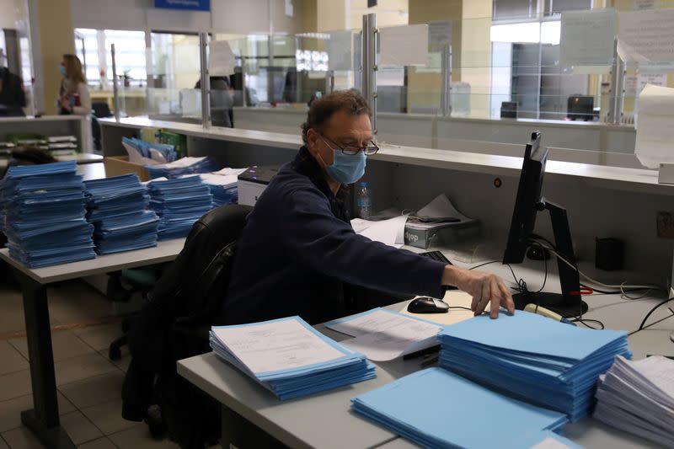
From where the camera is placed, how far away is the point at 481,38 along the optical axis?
491cm

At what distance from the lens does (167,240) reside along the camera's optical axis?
9.63ft

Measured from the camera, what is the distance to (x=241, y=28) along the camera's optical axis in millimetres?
11172

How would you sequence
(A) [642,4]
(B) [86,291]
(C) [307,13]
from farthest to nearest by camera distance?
(C) [307,13] > (B) [86,291] > (A) [642,4]

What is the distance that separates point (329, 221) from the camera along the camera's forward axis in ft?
5.44

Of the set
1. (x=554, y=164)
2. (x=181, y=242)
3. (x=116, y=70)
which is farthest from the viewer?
(x=116, y=70)

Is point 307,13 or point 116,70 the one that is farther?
point 307,13

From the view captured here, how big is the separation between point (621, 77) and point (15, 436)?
3723 mm

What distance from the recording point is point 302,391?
4.17 ft

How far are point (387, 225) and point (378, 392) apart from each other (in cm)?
145

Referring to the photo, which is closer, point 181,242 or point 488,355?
point 488,355

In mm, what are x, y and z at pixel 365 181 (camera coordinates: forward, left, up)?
(2906, -123, 187)

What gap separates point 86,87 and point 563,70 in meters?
4.49

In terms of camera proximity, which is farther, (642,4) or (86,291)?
(86,291)

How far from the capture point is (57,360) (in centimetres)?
333

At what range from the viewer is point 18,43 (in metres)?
9.15

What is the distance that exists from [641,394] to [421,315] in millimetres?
691

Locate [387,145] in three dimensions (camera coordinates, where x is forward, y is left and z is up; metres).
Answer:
(2.98, -0.22, 0.35)

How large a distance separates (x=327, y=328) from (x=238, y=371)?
317mm

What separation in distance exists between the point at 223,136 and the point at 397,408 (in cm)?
261

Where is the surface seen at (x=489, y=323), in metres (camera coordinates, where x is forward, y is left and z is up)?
(1.41, -0.32, -0.21)

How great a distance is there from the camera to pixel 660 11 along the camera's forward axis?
212cm

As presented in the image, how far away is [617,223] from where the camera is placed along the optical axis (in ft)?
7.29
